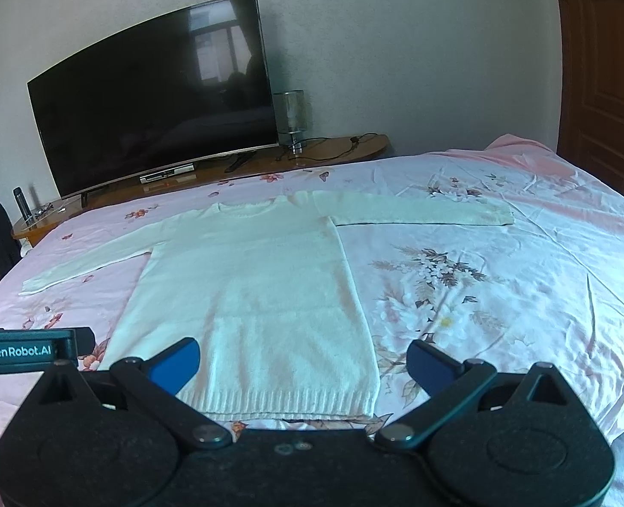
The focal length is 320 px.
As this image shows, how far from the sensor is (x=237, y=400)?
30.8 centimetres

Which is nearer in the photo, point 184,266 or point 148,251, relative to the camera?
point 184,266

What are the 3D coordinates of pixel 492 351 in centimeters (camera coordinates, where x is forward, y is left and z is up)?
(32.1, -21.4, -11.3)

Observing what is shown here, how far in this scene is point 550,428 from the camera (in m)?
0.046

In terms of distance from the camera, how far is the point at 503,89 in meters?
1.394

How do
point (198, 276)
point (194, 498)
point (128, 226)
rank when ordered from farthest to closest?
point (128, 226) > point (198, 276) > point (194, 498)

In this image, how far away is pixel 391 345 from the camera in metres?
0.357

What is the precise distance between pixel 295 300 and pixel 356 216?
0.269 m

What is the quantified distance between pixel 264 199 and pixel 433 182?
1.392ft

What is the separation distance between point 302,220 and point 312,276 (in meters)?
0.191

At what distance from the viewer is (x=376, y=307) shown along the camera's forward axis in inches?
16.33

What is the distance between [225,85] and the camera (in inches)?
44.83

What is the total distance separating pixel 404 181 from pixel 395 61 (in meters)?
0.978

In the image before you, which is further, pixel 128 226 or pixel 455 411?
pixel 128 226

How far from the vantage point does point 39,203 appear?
153.9cm

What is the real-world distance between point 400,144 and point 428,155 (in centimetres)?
68.7

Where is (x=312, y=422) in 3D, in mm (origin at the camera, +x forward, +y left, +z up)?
(282, -1, -165)

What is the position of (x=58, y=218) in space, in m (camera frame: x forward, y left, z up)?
(1.225, 1.272, 0.192)

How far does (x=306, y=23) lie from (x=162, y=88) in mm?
730

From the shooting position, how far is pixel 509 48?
1262mm

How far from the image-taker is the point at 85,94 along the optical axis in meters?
1.043

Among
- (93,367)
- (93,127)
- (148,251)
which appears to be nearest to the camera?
(93,367)

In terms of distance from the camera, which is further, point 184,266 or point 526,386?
point 184,266
